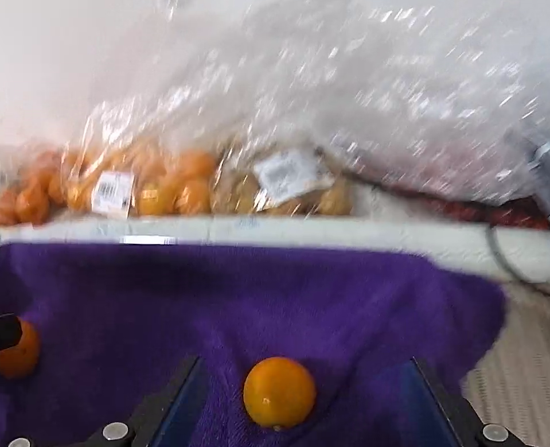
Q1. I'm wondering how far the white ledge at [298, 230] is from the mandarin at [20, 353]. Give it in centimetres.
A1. 20.1

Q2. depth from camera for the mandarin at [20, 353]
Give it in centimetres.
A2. 17.4

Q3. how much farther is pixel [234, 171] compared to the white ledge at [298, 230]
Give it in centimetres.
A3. 5.6

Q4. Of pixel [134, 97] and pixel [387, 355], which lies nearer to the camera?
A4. pixel [387, 355]

